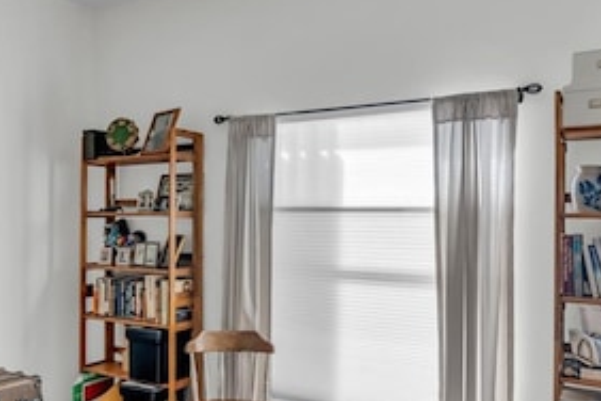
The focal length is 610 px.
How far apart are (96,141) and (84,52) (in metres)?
0.73

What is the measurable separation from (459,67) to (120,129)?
1963 mm

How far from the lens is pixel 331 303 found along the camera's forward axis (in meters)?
3.37

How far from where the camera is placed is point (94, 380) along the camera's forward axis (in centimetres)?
365

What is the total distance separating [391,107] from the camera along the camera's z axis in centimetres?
322

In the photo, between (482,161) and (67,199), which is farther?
(67,199)

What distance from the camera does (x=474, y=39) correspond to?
10.1 feet

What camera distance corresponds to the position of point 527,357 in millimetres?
2931

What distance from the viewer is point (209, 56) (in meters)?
3.72

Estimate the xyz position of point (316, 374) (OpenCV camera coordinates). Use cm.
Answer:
(7, 96, 338)

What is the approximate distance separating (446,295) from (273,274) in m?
0.97

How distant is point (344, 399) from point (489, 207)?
125cm

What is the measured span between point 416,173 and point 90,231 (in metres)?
2.22

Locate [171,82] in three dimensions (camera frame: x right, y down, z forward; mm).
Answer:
(-836, -749, 3840)

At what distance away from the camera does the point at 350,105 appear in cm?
332

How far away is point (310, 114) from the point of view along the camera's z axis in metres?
3.38

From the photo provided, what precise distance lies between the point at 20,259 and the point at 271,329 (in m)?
1.61

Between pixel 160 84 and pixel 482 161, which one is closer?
pixel 482 161

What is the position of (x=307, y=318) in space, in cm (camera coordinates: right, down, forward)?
(2, 66, 343)

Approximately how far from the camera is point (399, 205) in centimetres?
323
